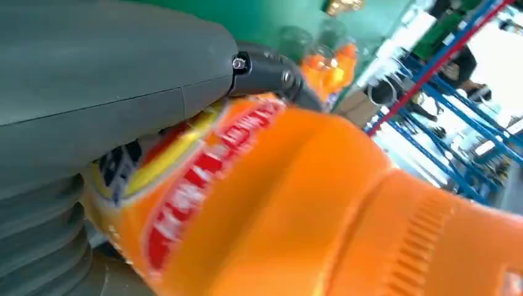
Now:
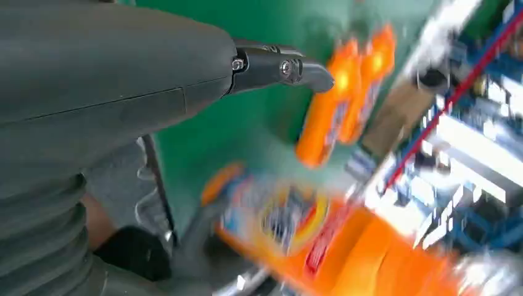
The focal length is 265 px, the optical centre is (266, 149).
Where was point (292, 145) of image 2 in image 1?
hidden
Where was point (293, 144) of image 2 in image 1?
hidden
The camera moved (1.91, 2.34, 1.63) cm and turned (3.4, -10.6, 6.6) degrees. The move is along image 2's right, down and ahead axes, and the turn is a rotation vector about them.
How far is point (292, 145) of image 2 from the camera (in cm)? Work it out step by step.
Same point in image 1: hidden, so can't triangulate
Depth ≈ 61.3 cm
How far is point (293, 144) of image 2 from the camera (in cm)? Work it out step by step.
Same point in image 1: hidden, so can't triangulate
Depth ≈ 61.3 cm
